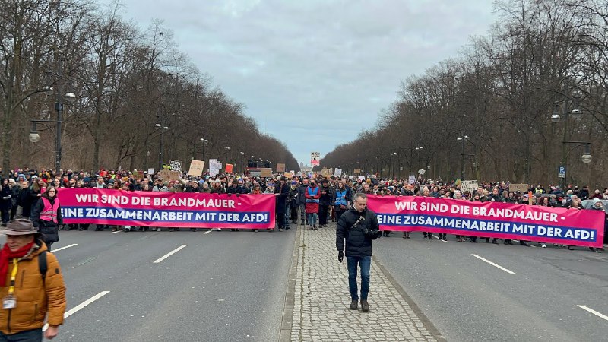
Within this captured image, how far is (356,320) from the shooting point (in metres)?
6.89

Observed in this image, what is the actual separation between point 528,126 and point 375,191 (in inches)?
823

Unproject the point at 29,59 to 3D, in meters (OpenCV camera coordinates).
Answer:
(-14.96, -6.06, 28.02)

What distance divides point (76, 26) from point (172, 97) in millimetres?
18476

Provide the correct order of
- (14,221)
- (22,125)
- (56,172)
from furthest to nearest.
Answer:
(22,125)
(56,172)
(14,221)

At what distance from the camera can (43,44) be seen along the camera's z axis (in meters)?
28.6

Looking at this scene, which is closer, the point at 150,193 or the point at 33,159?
the point at 150,193

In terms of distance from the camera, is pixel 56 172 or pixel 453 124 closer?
pixel 56 172

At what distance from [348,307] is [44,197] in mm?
6217

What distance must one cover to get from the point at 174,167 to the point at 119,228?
580 inches

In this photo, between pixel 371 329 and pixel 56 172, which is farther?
pixel 56 172

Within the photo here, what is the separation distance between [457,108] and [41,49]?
3932 centimetres

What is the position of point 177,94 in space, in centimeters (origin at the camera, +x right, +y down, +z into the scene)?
(-1236, -746, 5025)

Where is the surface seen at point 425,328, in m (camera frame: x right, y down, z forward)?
(1.52, 1.98, 6.47)

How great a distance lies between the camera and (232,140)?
247 feet

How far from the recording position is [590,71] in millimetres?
25844

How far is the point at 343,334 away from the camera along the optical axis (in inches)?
245

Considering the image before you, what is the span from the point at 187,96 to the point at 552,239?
45.6 meters

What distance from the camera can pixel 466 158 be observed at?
6175 centimetres

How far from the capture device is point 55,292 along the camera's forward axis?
4.07 metres

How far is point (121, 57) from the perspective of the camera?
1575 inches

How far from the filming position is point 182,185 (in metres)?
19.2

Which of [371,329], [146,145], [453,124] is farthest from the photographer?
[453,124]
